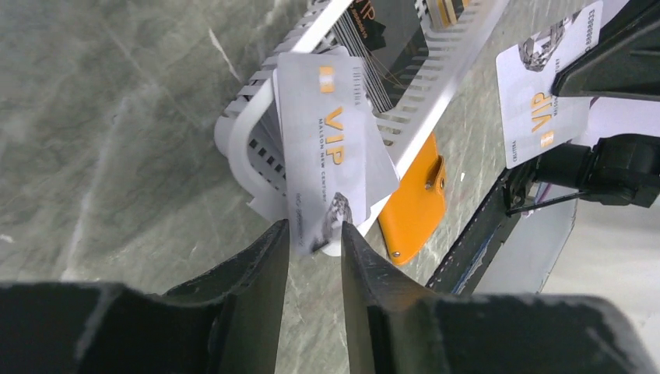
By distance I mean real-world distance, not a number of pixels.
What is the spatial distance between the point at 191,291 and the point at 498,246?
1.694ft

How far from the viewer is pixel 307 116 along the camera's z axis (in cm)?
14.3

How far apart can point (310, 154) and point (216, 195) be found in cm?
5.8

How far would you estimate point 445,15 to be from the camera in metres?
0.242

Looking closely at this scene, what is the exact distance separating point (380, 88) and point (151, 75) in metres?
0.134

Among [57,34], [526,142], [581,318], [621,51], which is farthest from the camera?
[526,142]

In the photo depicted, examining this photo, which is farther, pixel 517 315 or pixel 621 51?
pixel 621 51

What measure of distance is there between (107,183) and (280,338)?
15.4 centimetres

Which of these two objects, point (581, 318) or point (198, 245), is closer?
point (581, 318)

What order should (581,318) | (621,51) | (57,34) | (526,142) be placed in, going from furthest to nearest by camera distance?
(526,142), (621,51), (57,34), (581,318)

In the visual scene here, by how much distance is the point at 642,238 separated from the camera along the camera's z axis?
101.2 centimetres

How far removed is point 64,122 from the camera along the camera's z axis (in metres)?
0.123

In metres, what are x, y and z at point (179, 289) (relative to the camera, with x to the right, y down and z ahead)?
(-0.034, 0.023, 0.075)

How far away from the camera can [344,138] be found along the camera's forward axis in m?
0.162

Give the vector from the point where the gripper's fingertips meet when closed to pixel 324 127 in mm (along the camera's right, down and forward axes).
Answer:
(4, -45, 2)

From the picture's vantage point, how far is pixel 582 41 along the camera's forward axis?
0.168 m

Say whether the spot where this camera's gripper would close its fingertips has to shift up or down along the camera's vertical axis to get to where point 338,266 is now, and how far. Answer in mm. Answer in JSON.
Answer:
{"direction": "down", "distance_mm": 41}

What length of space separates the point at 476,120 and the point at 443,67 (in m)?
0.147

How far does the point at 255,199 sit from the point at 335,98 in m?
0.058

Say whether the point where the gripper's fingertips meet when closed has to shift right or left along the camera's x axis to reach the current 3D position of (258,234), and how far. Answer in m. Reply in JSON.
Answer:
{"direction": "left", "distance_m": 0.035}

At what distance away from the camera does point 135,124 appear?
139 mm

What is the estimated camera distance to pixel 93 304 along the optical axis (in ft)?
0.107

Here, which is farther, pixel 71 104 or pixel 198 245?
pixel 198 245

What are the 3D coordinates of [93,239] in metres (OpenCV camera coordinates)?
(-0.098, 0.021, 0.139)

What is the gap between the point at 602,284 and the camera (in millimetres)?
1288

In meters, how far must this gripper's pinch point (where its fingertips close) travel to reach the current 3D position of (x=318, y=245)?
0.018

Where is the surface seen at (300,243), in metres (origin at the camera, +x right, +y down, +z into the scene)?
(-0.013, 0.025, 0.156)
